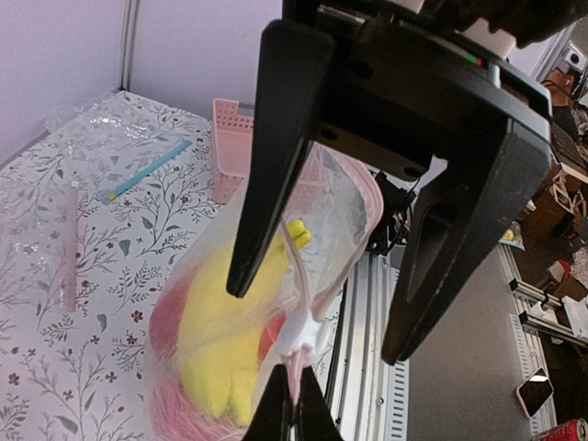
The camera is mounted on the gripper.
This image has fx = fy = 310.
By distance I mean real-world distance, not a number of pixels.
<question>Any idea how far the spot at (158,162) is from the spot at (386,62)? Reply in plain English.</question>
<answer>The Euclidean distance from the spot at (158,162) to the spot at (386,62) measures 0.606 metres.</answer>
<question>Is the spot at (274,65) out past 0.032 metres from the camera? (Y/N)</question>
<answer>Y.</answer>
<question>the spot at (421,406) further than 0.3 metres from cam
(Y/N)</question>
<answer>Y.</answer>
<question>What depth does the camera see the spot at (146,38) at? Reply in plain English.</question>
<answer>From the lens, the spot at (146,38) is about 0.711 metres away.</answer>
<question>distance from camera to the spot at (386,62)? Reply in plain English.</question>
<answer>Seen from the camera, the spot at (386,62) lies at a depth of 0.076 metres.</answer>
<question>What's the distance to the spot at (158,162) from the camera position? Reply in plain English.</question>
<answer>The spot at (158,162) appears at a camera distance of 0.599 metres.</answer>
